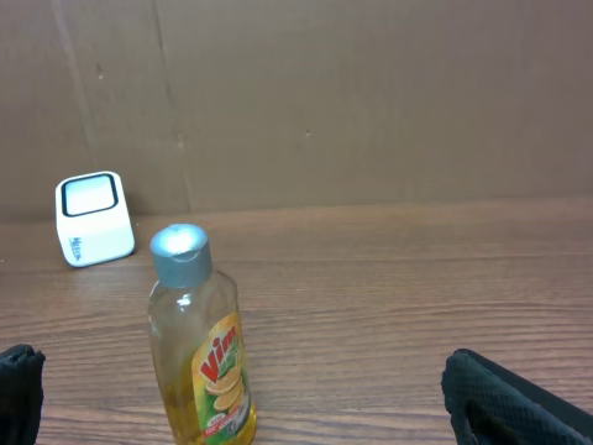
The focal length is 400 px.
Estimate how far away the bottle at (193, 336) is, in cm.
23.4
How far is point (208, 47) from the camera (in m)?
0.545
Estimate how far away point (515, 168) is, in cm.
57.4
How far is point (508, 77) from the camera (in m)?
0.522
